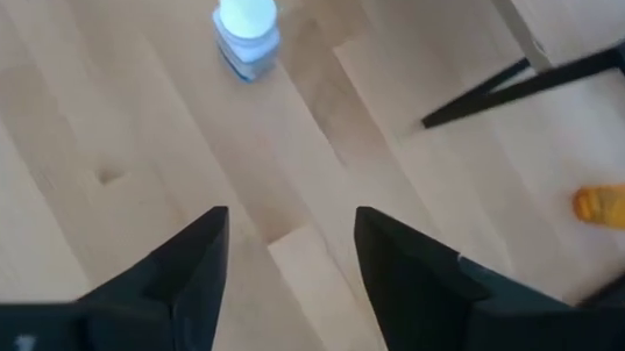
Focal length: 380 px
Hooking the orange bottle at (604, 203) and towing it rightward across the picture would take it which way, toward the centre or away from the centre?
away from the centre

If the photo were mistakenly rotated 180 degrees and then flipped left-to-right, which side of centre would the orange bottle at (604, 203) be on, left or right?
right

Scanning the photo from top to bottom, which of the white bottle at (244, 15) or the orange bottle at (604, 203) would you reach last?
the orange bottle

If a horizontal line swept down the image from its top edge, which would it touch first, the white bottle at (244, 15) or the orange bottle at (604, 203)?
the white bottle

